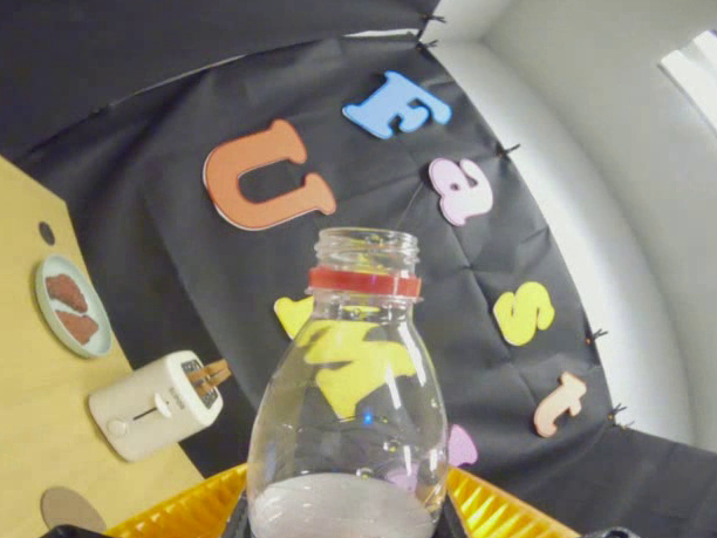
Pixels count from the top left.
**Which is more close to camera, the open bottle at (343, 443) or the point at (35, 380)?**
the open bottle at (343, 443)

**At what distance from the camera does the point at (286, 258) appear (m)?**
0.883 m

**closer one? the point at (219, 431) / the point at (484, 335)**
the point at (219, 431)

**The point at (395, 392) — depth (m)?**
0.091 m

